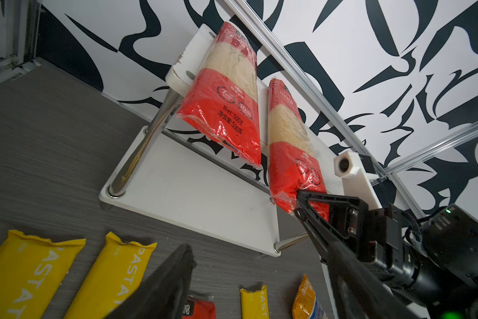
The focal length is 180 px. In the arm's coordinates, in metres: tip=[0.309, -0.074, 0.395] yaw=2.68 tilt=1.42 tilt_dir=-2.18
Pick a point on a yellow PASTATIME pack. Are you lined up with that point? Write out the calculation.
Yellow PASTATIME pack: pixel (51, 260)
Where the gripper would land if lowered straight down: below the image
Offset right in the image: about -0.095 m
Offset up in the image: about 0.070 m
Image right, in the arm's axes = (cos(yaw), sin(yaw)) = (cos(2.68), sin(2.68)) = (-0.895, 0.445)
Image up, in the arm's axes = (-sin(yaw), cos(yaw)) = (-0.445, -0.895)
Move = offset right * image right + offset up * image up = -0.095 * (-0.895, 0.445) + 0.070 * (-0.445, -0.895) = (0.054, -0.105) m
Target = tip + move = (0.309, -0.074) + (0.054, -0.105) = (0.363, -0.179) m
Distance to move = sqrt(0.054^2 + (-0.105)^2) = 0.118 m
Lined up (within 0.02 m)? 0.118 >= 0.02, so no
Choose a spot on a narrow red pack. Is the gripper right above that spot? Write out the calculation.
Narrow red pack: pixel (219, 105)
Where the gripper would land if lowered straight down: below the image
Offset right in the image: about -0.044 m
Offset up in the image: about 0.110 m
Image right, in the arm's axes = (cos(yaw), sin(yaw)) = (cos(2.68), sin(2.68)) = (-0.895, 0.445)
Image up, in the arm's axes = (-sin(yaw), cos(yaw)) = (-0.445, -0.895)
Move = offset right * image right + offset up * image up = -0.044 * (-0.895, 0.445) + 0.110 * (-0.445, -0.895) = (-0.010, -0.118) m
Target = tip + move = (0.309, -0.074) + (-0.010, -0.118) = (0.299, -0.192) m
Distance to move = sqrt((-0.010)^2 + (-0.118)^2) = 0.118 m
Lined up (within 0.02 m)? 0.118 >= 0.02, so no
